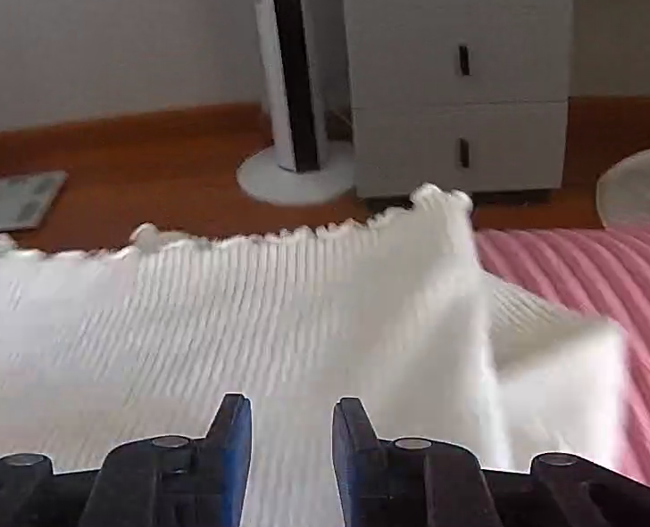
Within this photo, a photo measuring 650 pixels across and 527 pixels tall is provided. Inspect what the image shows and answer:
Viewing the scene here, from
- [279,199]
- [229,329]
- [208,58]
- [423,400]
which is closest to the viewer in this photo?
[423,400]

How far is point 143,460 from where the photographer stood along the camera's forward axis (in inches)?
3.48

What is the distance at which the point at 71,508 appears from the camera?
83 millimetres

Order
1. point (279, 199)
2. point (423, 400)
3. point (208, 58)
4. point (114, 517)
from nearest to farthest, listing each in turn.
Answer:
point (114, 517), point (423, 400), point (279, 199), point (208, 58)

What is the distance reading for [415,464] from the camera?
0.316ft

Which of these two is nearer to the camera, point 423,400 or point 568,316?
point 423,400

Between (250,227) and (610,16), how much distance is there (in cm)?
96.5

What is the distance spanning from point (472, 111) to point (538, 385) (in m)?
1.004

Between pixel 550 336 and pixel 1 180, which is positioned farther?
pixel 1 180

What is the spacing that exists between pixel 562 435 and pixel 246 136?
148.9cm

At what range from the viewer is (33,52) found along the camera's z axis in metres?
1.518

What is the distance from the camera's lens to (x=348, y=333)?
240 mm

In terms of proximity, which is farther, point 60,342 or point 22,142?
point 22,142

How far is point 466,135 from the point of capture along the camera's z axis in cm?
116.8

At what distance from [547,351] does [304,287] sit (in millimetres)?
107

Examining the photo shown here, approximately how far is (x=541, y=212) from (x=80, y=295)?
3.615 ft

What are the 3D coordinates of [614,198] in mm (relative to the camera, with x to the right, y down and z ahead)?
(582, -130, 1251)

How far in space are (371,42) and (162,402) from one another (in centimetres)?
95.8

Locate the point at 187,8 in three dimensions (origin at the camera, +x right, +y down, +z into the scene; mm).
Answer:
(-318, -603, 1475)

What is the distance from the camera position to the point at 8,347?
10.35 inches

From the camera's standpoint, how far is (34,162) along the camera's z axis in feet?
5.354

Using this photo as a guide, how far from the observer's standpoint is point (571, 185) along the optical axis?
1324mm

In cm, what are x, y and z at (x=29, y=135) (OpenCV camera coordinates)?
(-78.8, -34.3, 164.4)
